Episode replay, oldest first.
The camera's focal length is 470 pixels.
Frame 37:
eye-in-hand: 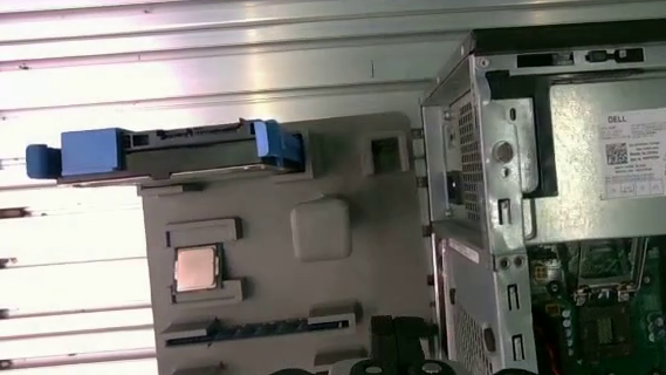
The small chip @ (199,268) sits 0.355 m from the camera.
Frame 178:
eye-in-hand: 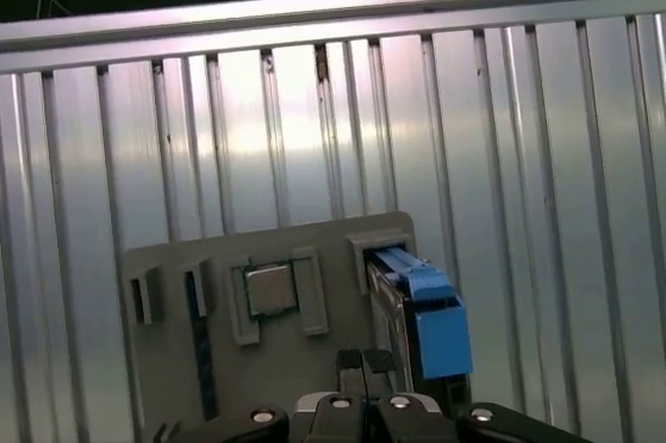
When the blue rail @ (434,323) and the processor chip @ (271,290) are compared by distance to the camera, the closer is the blue rail.
